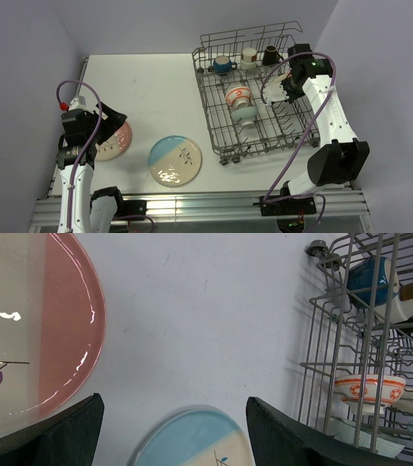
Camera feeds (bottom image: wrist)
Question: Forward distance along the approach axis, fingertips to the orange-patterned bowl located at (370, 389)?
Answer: 18.7cm

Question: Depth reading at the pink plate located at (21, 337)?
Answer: 24.6cm

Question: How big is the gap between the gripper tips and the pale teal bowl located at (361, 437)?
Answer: 42.7cm

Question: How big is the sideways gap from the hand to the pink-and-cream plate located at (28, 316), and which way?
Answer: 13.6cm to the left

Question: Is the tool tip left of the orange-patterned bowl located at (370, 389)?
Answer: Yes

